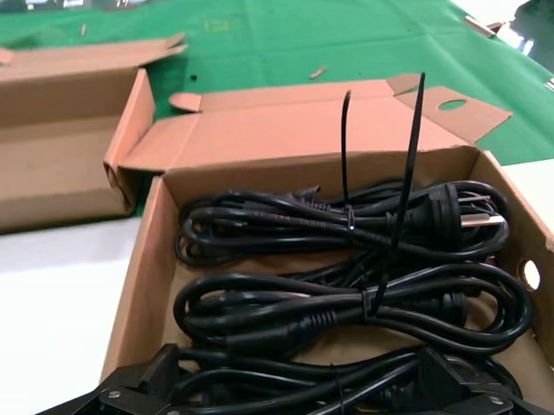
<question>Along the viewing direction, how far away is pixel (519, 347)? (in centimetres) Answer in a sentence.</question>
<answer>Pixel (519, 347) has a depth from the camera of 20.6 cm.</answer>
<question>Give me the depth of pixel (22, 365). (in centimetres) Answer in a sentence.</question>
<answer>The distance from the camera to pixel (22, 365) is 21.1 cm.</answer>
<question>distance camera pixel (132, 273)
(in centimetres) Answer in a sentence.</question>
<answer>The depth of pixel (132, 273) is 18.8 cm.</answer>
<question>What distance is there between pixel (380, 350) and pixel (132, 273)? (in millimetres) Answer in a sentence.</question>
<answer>A string stretched from pixel (380, 350) to pixel (132, 273) would measure 154 mm.</answer>
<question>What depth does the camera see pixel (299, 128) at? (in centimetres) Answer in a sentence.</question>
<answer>From where the picture was taken, pixel (299, 128) is about 32.3 cm away.</answer>
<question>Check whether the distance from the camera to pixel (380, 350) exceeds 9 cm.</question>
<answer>yes</answer>
